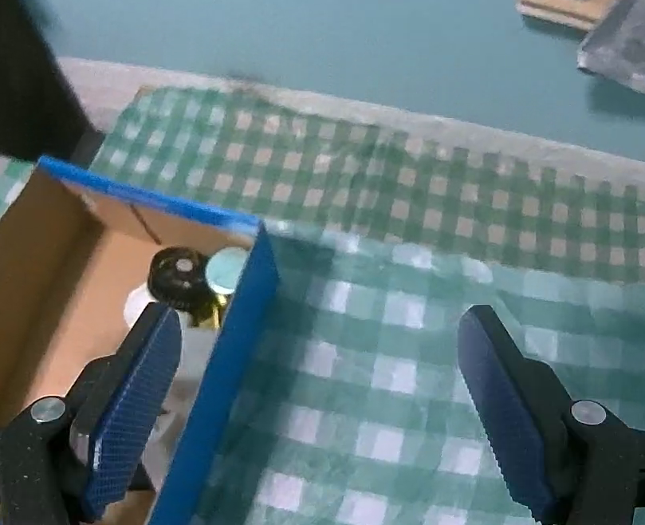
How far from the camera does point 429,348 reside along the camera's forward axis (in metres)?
0.414

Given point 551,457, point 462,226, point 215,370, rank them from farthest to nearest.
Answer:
point 462,226, point 215,370, point 551,457

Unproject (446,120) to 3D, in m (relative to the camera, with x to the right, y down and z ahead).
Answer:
(0.230, -0.256, 0.858)

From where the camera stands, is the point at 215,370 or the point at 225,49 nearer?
the point at 215,370

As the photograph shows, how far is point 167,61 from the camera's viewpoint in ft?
3.061

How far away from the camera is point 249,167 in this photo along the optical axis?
36.08 inches

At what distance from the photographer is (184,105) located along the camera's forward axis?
964 millimetres

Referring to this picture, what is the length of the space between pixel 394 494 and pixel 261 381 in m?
0.145

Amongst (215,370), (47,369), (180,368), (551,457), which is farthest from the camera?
(47,369)

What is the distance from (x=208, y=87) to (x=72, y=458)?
3.290ft

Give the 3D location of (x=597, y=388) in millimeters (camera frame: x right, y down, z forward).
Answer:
(243, 121, 383)

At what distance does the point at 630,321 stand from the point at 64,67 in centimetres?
125.5

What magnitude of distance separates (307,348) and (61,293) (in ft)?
0.825

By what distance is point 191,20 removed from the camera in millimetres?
806

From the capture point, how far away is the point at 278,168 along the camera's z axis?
907 millimetres

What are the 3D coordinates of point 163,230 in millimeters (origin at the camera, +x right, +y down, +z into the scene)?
(-142, -26, 424)

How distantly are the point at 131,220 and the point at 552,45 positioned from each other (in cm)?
63.6

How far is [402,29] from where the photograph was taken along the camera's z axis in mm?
707

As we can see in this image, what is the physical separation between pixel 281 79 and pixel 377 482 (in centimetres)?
75.7

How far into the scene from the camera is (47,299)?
44.0 centimetres

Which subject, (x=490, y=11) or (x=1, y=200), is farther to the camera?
(x=490, y=11)

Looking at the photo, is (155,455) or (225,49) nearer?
(155,455)

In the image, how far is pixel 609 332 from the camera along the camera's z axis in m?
0.402
